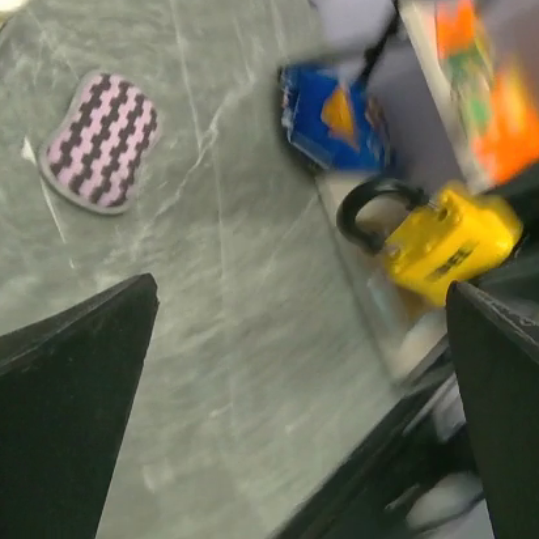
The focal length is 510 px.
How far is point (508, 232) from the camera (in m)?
0.222
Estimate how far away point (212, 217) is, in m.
0.577
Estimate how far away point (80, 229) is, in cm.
45.4
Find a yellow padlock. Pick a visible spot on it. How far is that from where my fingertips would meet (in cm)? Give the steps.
Where the fingertips would meet: pixel (299, 290), depth ≈ 14.9 cm
Yellow padlock: pixel (454, 236), depth ≈ 20.5 cm
Forward = object depth - fingertip depth = 20.5 - 14.9 = 5.6 cm
Right of the fingertips ≈ 6.0 cm
Down from the fingertips ≈ -1.5 cm
Straight-line distance = √(forward² + right² + down²) = √(5.6² + 6.0² + (-1.5)²) = 8.3 cm
